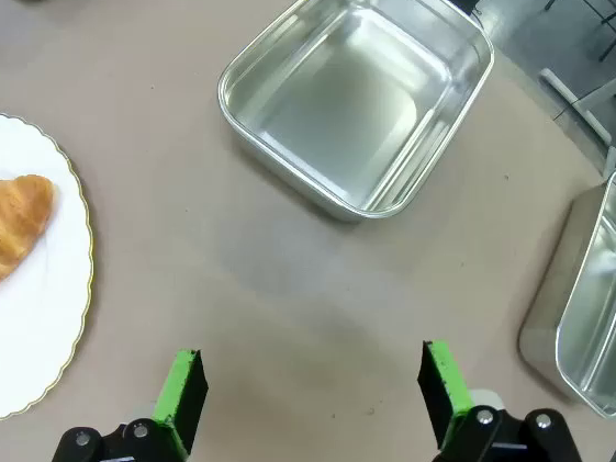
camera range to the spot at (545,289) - 26.6 cm.
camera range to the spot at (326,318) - 24.6 cm.
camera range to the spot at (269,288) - 24.3 cm.
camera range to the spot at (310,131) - 26.4 cm.
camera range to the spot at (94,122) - 24.1 cm.
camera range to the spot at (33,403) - 19.4 cm.
